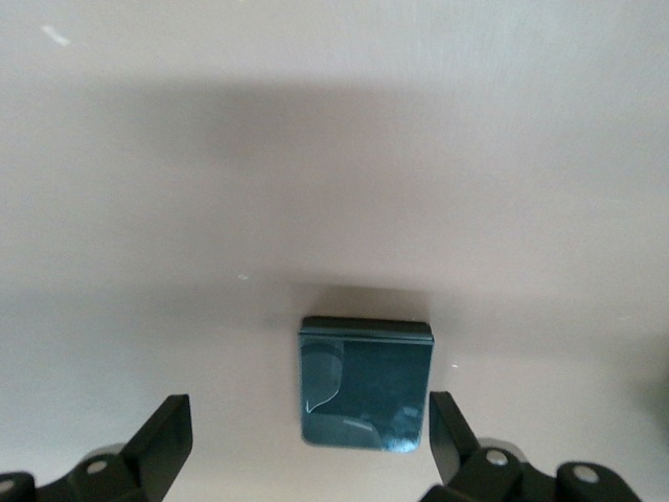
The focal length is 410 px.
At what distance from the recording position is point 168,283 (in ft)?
0.72

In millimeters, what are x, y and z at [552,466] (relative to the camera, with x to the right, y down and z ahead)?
(135, 134, 251)

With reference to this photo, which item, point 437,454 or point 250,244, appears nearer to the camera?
point 437,454

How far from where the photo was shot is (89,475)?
0.10 meters

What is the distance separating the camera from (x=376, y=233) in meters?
0.20

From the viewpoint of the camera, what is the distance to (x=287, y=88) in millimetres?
175

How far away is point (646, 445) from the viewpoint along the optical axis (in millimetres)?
237

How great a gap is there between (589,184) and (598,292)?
0.188ft

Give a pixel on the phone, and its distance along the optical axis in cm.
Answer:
(366,395), 22.6 cm

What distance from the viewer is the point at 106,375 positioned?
25.2 cm

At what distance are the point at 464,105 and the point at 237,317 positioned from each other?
6.21 inches

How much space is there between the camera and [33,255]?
0.726 ft

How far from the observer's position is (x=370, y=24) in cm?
16.3

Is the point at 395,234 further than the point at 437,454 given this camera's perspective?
Yes

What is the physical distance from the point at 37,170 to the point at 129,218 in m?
0.05

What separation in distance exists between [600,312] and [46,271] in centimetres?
29.9

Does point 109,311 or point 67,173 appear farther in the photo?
point 109,311

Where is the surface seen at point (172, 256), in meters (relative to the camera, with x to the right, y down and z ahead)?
(-0.087, 0.002, 0.214)
